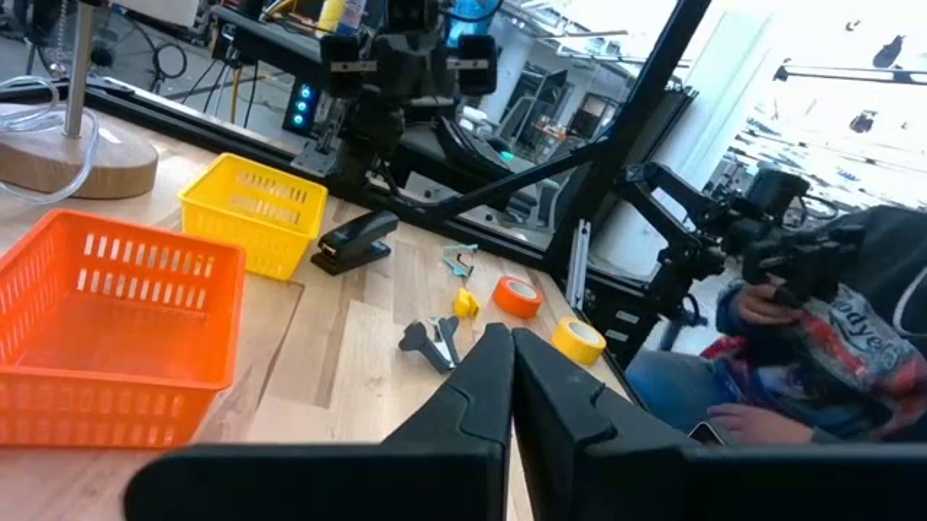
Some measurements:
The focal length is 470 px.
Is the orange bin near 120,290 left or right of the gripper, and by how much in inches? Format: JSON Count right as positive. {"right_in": -9.9}
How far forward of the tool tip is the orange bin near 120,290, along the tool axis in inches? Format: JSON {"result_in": 7.9}
